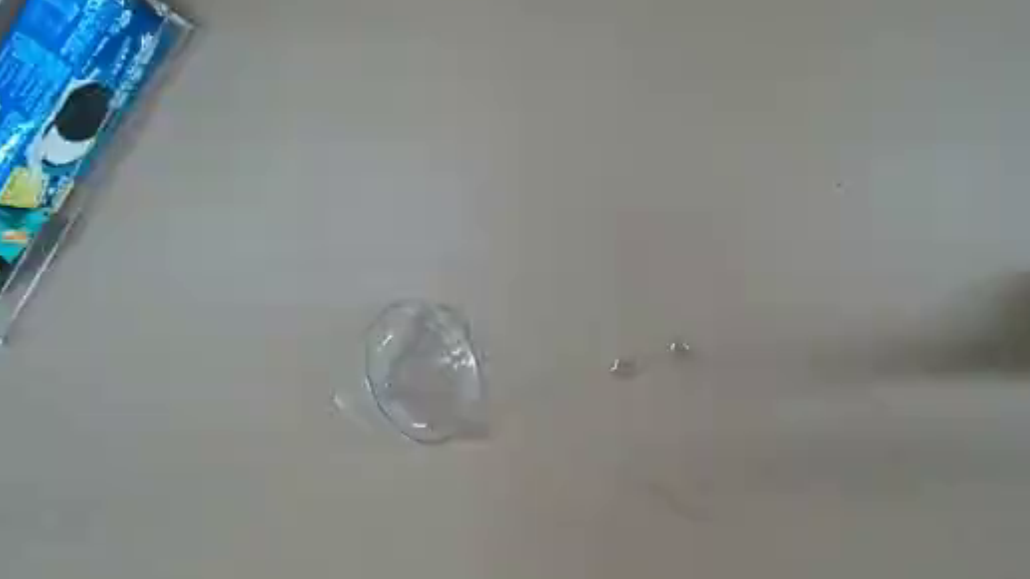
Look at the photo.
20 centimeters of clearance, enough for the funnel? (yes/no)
Yes

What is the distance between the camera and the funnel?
64.0 centimeters

